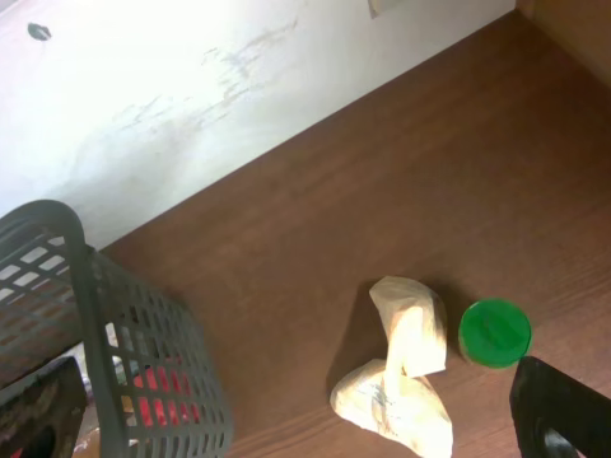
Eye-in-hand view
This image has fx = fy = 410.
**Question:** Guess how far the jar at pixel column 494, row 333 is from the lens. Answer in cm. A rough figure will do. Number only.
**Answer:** 41

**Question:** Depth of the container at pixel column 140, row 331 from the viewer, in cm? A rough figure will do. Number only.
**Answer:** 41

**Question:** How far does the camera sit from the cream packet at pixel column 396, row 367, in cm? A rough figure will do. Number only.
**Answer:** 44

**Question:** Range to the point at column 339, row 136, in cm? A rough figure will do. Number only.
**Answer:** 66

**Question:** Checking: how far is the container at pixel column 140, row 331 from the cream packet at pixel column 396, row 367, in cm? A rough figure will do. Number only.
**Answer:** 27

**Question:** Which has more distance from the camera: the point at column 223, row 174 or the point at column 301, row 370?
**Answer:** point at column 223, row 174

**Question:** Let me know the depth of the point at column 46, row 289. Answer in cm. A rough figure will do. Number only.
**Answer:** 48

